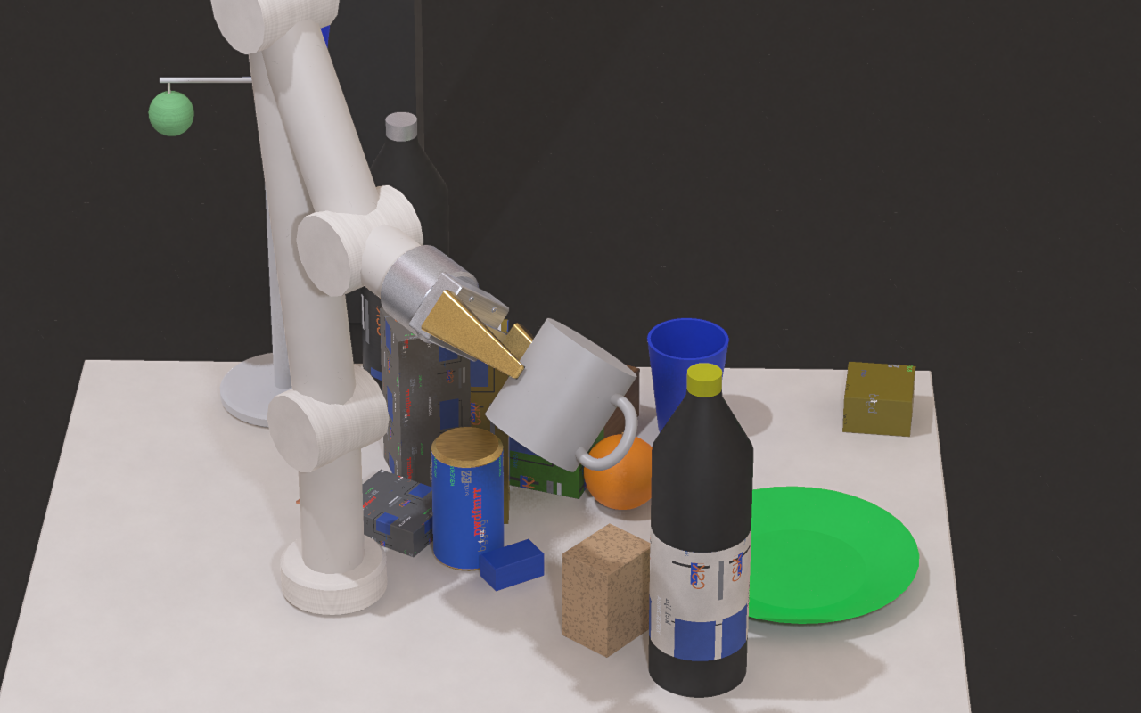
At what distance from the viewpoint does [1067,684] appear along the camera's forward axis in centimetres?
443.4

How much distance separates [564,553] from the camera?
130.79 inches

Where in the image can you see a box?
(398, 512)

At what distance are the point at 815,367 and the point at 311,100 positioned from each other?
1.989 meters

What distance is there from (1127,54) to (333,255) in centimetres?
292.4

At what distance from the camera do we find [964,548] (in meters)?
4.678

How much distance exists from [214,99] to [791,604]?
99.03 inches

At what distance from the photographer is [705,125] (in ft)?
18.551

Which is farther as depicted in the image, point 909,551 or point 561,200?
point 561,200

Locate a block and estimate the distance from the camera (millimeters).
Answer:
(512,565), 3424 millimeters

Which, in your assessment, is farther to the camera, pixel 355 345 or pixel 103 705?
pixel 355 345

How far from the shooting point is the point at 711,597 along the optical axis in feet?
10.614

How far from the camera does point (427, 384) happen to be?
11.539 ft

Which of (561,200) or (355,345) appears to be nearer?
(355,345)

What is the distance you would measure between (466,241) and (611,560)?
2.069 meters

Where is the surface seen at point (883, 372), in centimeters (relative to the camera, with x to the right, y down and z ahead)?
(31.0, 1.5, 368.3)

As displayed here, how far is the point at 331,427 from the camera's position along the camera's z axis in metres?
3.295

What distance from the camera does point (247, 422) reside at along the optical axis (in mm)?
3672

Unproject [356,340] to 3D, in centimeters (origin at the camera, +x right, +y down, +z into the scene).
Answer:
(-29.5, -2.3, 511.0)
